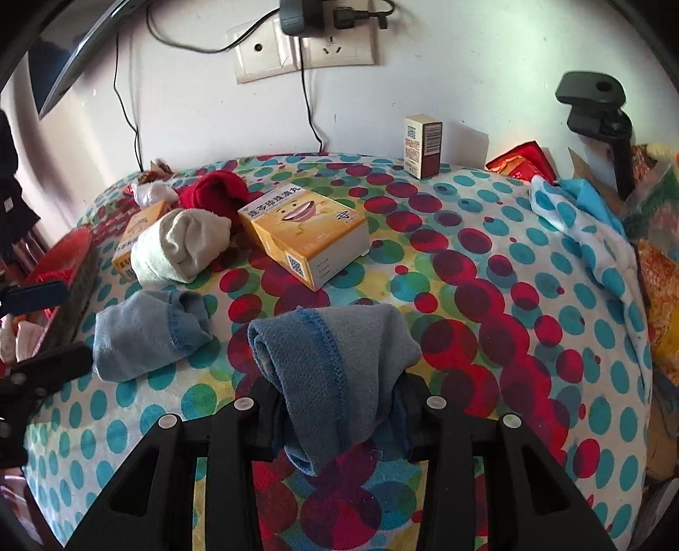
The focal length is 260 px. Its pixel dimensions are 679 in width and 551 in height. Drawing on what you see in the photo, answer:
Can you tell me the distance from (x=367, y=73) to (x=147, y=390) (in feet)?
1.120

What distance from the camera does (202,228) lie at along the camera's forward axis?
0.161 m

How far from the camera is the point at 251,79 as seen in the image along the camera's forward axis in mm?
229

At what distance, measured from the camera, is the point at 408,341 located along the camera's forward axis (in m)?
0.099

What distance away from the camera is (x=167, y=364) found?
0.431 feet

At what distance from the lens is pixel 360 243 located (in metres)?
0.168

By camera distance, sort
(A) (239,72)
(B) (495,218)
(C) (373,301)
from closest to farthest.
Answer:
(C) (373,301) → (B) (495,218) → (A) (239,72)

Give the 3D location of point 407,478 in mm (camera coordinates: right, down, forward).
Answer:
(30, 83, 90)

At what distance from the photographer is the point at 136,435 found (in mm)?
105

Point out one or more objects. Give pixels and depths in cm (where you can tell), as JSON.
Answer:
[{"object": "blue sock", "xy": [331, 365], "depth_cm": 8.0}, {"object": "wall sockets", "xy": [306, 51]}, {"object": "red sock", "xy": [217, 193], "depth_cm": 18.4}, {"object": "yellow box", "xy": [306, 233], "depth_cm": 15.3}, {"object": "rolled white sock", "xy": [183, 246], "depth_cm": 15.8}, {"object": "small upright carton", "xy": [422, 146], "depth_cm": 21.0}]

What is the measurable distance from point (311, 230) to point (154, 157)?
43.5 centimetres

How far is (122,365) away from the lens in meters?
0.115

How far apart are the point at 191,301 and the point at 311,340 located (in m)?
0.115

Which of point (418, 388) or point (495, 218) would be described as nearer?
point (418, 388)

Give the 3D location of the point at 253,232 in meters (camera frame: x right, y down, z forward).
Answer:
(-0.062, -0.040, 0.181)

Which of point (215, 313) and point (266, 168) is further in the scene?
point (266, 168)

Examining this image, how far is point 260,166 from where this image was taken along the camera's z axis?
300 mm

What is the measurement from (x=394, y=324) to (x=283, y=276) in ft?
0.323
